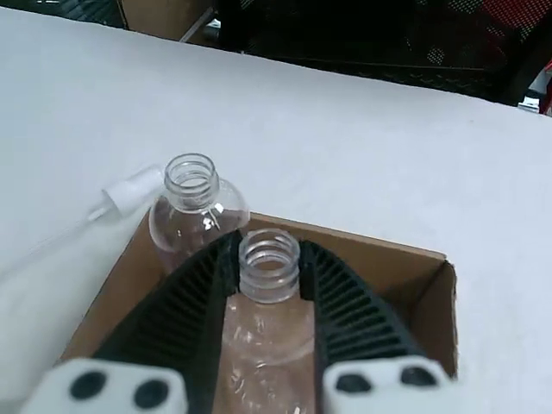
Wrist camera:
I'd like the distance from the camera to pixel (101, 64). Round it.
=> 17 in
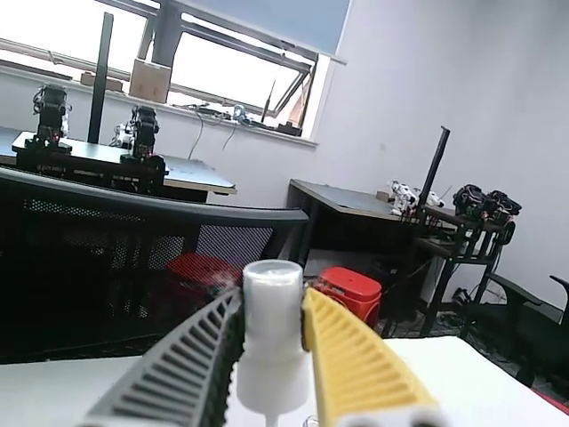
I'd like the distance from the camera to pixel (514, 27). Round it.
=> 109 in
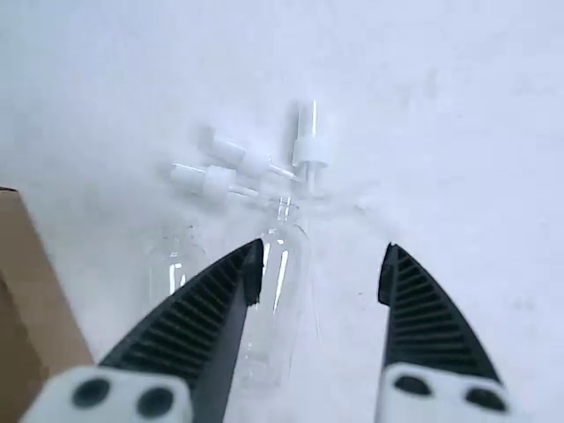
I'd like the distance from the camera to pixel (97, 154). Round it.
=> 11 in
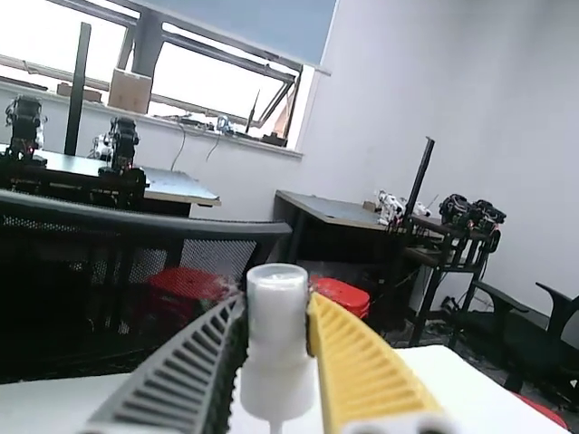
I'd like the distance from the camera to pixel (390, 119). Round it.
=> 111 in
